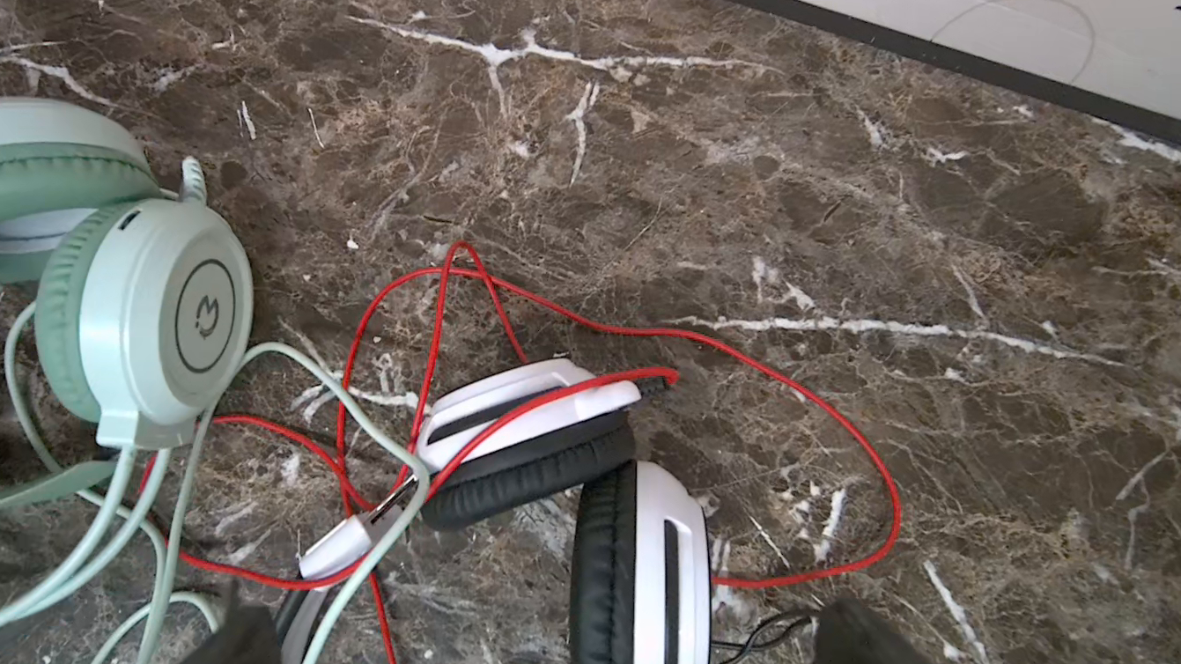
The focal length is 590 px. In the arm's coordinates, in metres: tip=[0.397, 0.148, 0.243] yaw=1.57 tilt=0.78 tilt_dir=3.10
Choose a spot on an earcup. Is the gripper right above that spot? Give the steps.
Earcup: at (601, 571)
Spot straight below the gripper: (527, 537)
Offset right in the picture ≈ 0.026 m
Offset up in the picture ≈ -0.007 m
Picture right, in the arm's axes = (cos(yaw), sin(yaw)) = (cos(1.57), sin(1.57)) = (0.001, 1.000)
Picture up, in the arm's axes = (-sin(yaw), cos(yaw)) = (-1.000, 0.001)
Move = offset right · picture right + offset up · picture up = 0.026 · (0.001, 1.000) + (-0.007) · (-1.000, 0.001) = (0.007, 0.026) m
New position = tip + move = (0.397, 0.148) + (0.007, 0.026) = (0.404, 0.174) m
Length of the move = √(0.007² + 0.026²) = 0.027 m
Lined up (within 0.02 m)? 0.027 ≥ 0.02, so no
